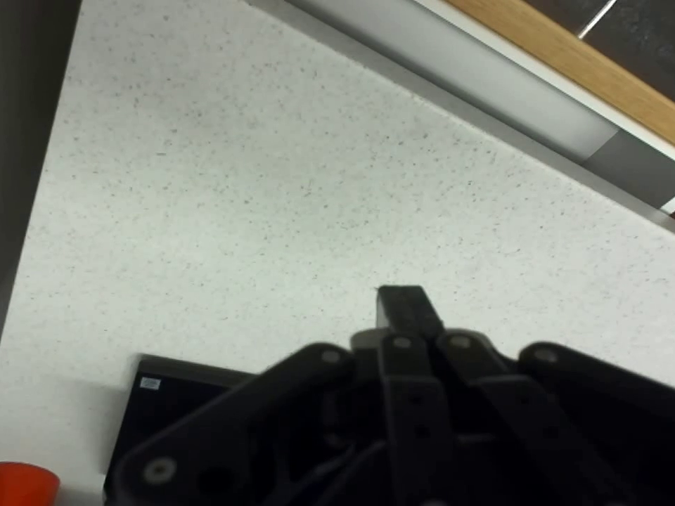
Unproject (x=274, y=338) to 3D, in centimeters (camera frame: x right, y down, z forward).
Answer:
(-4.8, 6.5, 38.7)

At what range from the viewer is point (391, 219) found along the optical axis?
1.028 ft

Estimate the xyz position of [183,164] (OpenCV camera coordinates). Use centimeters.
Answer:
(-8.3, -4.8, 27.4)

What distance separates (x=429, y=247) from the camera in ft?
1.088

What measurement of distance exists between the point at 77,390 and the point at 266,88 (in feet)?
1.041

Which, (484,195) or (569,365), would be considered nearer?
(569,365)

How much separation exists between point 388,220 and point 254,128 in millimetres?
99

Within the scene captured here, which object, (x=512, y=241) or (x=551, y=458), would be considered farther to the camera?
(x=512, y=241)

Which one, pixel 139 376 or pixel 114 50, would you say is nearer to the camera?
pixel 114 50

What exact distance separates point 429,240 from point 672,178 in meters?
0.222

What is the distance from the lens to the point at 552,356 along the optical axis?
0.401ft

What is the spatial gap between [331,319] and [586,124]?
279 millimetres

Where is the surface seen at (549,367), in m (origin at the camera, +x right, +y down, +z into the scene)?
(0.047, 0.026, 0.119)

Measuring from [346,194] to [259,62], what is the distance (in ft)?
0.297

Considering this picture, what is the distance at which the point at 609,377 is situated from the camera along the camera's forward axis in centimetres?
11.6

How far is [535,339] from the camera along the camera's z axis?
0.405 metres

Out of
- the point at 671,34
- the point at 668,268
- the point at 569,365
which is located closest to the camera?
the point at 569,365

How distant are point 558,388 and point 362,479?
5.4 cm

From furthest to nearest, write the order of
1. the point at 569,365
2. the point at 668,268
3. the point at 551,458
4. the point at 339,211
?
1. the point at 668,268
2. the point at 339,211
3. the point at 569,365
4. the point at 551,458

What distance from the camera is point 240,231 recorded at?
311 millimetres

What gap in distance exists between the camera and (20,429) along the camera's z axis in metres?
0.455

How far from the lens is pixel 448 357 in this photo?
0.408 feet

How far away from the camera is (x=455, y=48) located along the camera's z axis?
40.0cm
